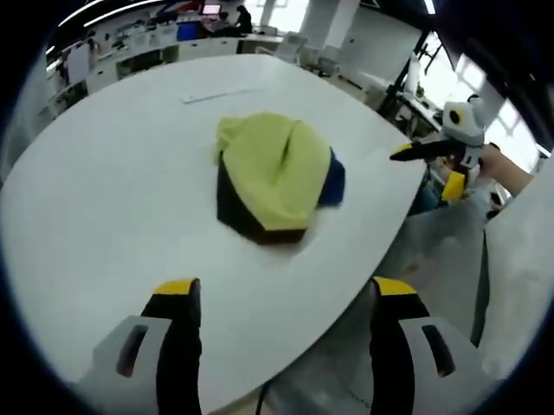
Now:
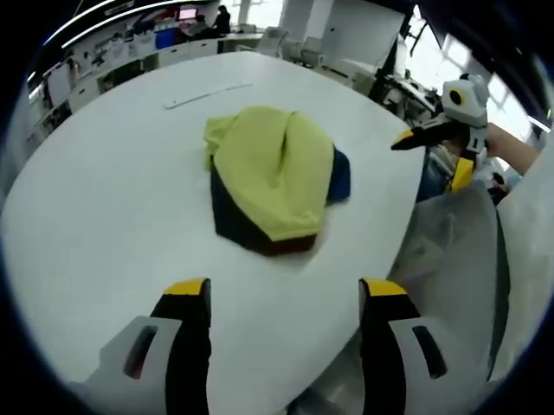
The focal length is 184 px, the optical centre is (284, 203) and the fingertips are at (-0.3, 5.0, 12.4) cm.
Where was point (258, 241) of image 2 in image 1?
[253, 230]
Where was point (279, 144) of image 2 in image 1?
[281, 148]
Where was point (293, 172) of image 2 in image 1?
[291, 174]
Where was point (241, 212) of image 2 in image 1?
[241, 203]
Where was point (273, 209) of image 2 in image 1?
[270, 204]
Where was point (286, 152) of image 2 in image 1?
[288, 156]
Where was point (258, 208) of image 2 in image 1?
[257, 202]
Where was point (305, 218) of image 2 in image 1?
[296, 214]
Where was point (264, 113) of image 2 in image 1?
[272, 119]
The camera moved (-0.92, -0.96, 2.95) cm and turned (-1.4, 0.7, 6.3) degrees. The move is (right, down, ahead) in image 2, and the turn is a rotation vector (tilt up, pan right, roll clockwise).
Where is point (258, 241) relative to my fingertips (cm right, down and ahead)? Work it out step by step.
Match in image 1: (253, 230)
Lens distortion: too large to triangulate
Depth ≈ 21.2 cm
Right of the camera = (x - centre x) × depth / focal length = (258 - 284) × 21.2 / 184 = -3.0 cm
Down from the camera = (y - centre y) × depth / focal length = (241 - 203) × 21.2 / 184 = 4.4 cm
From the fingertips = (right, down, depth) - fingertips = (-3.0, 4.4, 21.2) - (-0.3, 5.0, 12.4) = (-2.7, -0.6, 8.8) cm
Between the fingers? no
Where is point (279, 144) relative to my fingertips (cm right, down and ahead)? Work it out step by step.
Match in image 1: (281, 148)
Lens distortion: small
Corrected for the turn = (281, 148) rotated by (1.4, -0.7, -6.3) degrees = (272, 144)
Shift in x = 272 - 279 = -7 px, too small to triangulate
Depth ≈ 22.7 cm
Right of the camera = (x - centre x) × depth / focal length = (279 - 284) × 22.7 / 184 = -0.6 cm
Down from the camera = (y - centre y) × depth / focal length = (144 - 203) × 22.7 / 184 = -7.3 cm
From the fingertips = (right, down, depth) - fingertips = (-0.6, -7.3, 22.7) - (-0.3, 5.0, 12.4) = (-0.3, -12.3, 10.3) cm
Between the fingers? no
